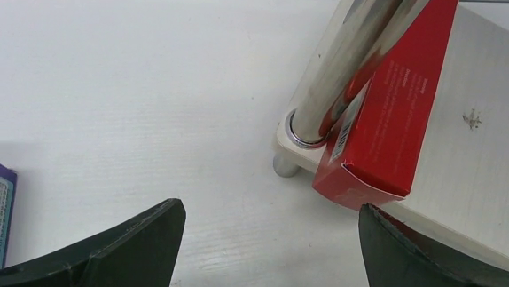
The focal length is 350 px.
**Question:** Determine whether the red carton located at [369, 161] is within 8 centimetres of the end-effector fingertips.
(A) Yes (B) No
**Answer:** A

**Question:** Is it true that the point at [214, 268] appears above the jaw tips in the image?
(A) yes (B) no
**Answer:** B

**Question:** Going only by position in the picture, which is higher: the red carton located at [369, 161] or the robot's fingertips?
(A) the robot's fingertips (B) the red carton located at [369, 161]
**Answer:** B

